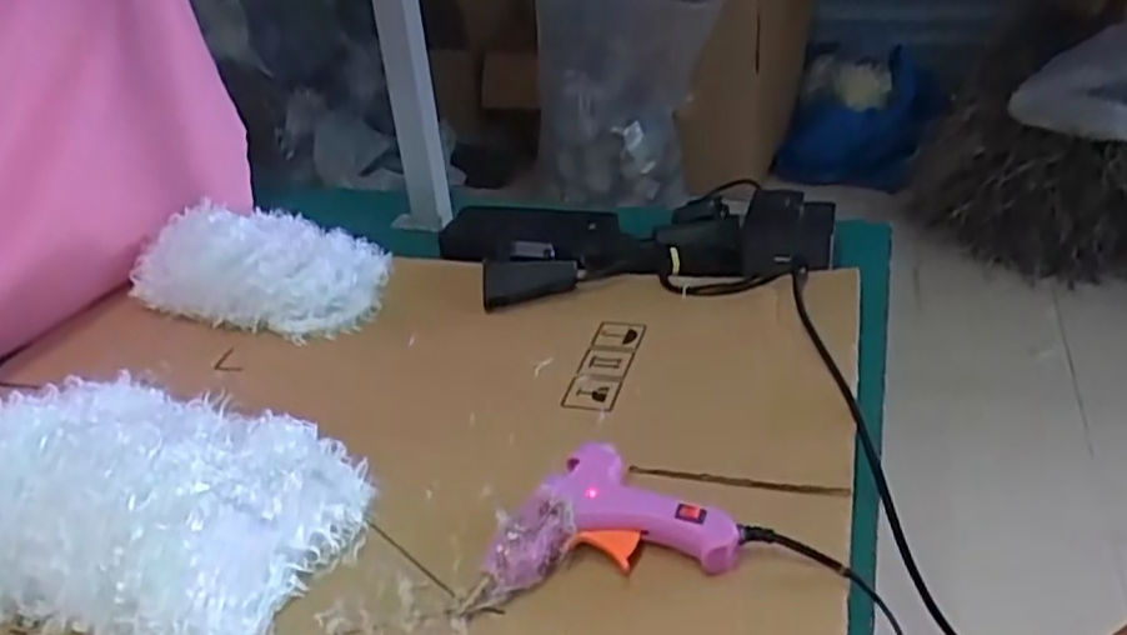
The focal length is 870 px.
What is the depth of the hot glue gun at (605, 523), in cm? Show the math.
Endpoints: (462, 603), (736, 559)
Physical span ≈ 14.9 cm
Span in pixels = sqrt((736 - 462)^2 + (603 - 559)^2) = 278 px
Depth = focal length * physical span / span in pixels = 870 * 14.9 / 278 = 46.6 cm
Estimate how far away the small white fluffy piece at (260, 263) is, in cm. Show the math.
Endpoints: (143, 250), (381, 296)
Physical span ≈ 20.0 cm
Span in pixels = sqrt((381 - 143)^2 + (296 - 250)^2) = 242 px
Depth = focal length * physical span / span in pixels = 870 * 20.0 / 242 = 71.9 cm
